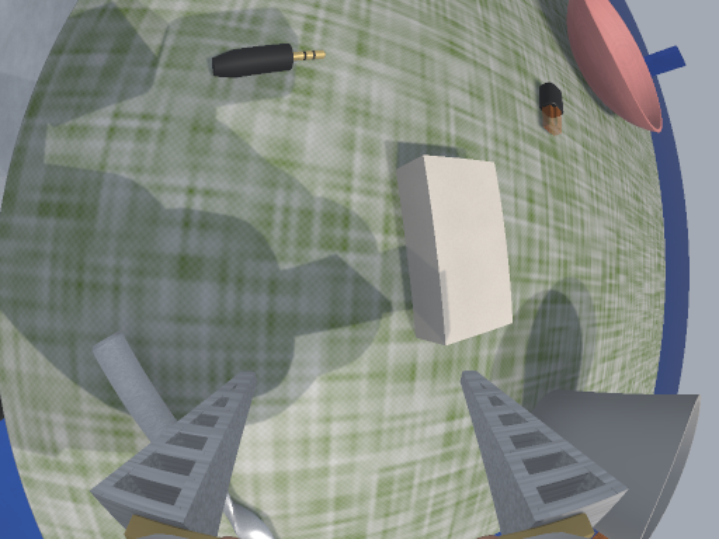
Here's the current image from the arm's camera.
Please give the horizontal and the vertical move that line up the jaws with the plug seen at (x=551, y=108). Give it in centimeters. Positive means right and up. [+11.4, +9.3]
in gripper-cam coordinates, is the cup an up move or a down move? down
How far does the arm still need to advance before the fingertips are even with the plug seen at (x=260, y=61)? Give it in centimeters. 3.7
